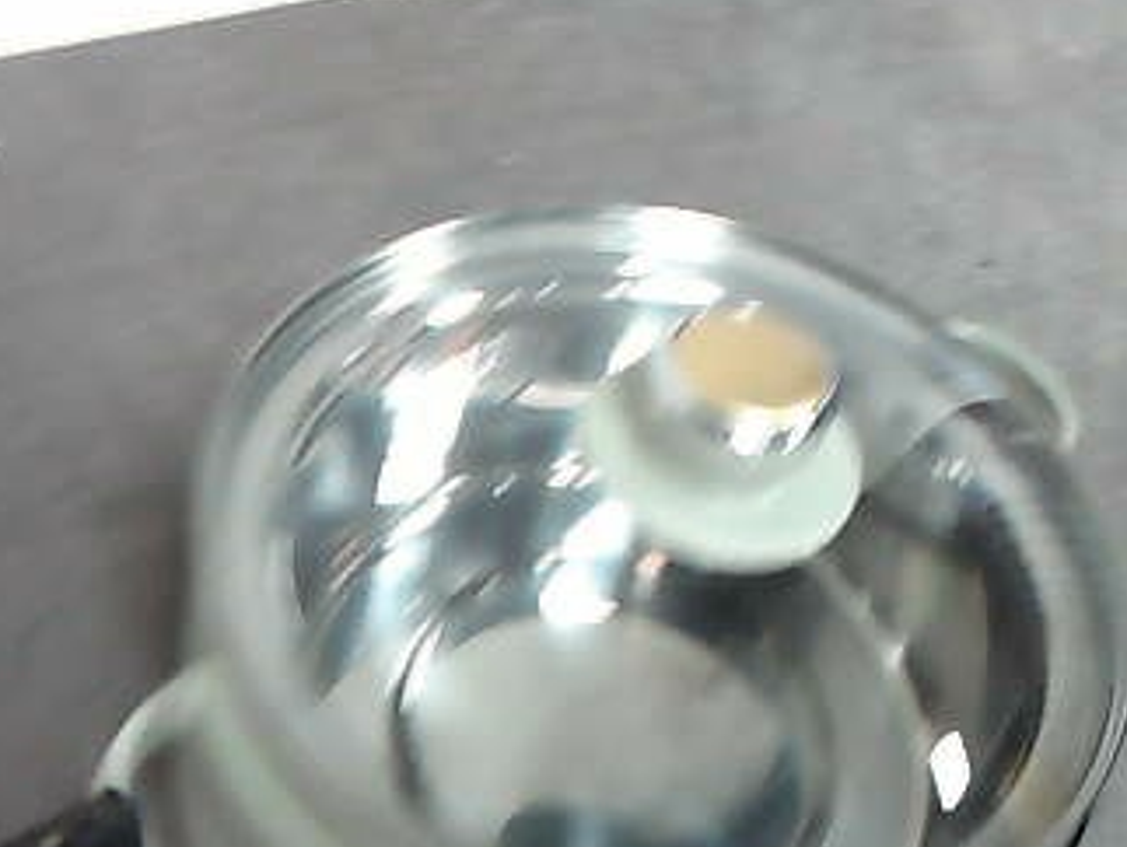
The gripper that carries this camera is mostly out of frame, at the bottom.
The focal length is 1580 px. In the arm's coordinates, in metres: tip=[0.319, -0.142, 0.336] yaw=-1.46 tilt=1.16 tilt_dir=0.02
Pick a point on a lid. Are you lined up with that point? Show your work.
Lid: pixel (663, 600)
Spot straight below the gripper: below the image
Error right in the image ≈ 0.048 m
Error up in the image ≈ 0.279 m
Image right, in the arm's axes = (cos(yaw), sin(yaw)) = (cos(-1.46), sin(-1.46)) = (0.111, -0.994)
Image up, in the arm's axes = (-sin(yaw), cos(yaw)) = (0.994, 0.111)
Move = error right * image right + error up * image up = 0.048 * (0.111, -0.994) + 0.279 * (0.994, 0.111) = (0.283, -0.017) m
Goal = tip + move = (0.319, -0.142) + (0.283, -0.017) = (0.602, -0.159) m
Length of the move = sqrt(0.283^2 + (-0.017)^2) = 0.284 m
Lined up (within 0.02 m)? 0.284 >= 0.02, so no
